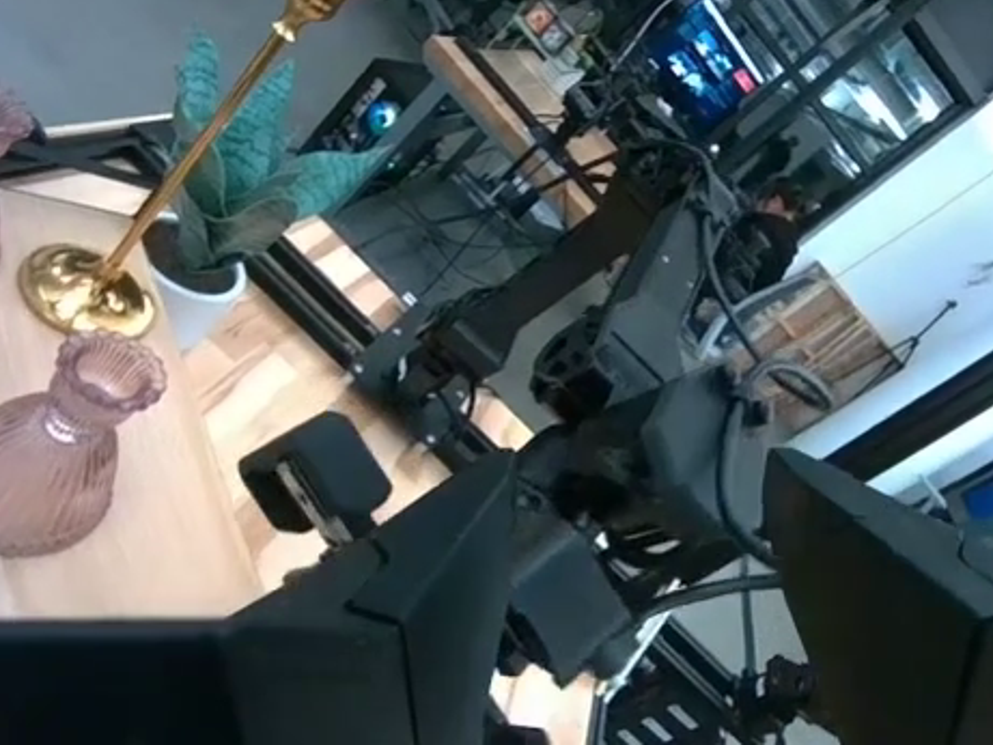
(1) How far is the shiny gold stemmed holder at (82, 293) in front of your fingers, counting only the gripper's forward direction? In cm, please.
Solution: Approximately 28.0 centimetres.
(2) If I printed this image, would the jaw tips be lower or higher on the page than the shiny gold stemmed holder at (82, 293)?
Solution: Lower.
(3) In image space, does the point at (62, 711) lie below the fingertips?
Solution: Yes.
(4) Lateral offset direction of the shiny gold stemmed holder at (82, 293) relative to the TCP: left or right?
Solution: Left.
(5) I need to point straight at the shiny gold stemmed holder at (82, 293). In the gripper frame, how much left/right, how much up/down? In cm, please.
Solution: Left 29.0 centimetres, down 3.9 centimetres.
